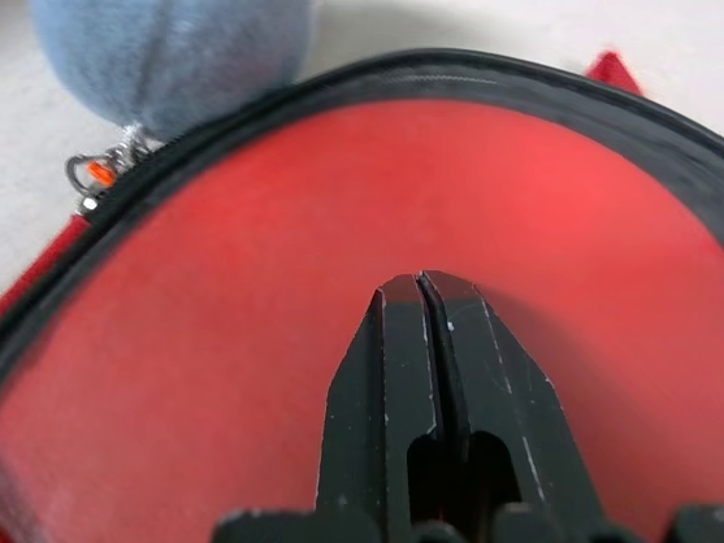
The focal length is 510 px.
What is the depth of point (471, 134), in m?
0.126
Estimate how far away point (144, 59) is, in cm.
11.1
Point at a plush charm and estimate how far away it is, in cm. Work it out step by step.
Pixel: (170, 22)
Endpoints: (38, 31), (311, 31)
Size in pixels = 311 - 38 = 273 px
Physical size ≈ 6.2 cm
Depth = focal length · physical size / size in pixels = 510 · 6.2 / 273 = 11.6 cm
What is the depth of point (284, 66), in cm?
12.6
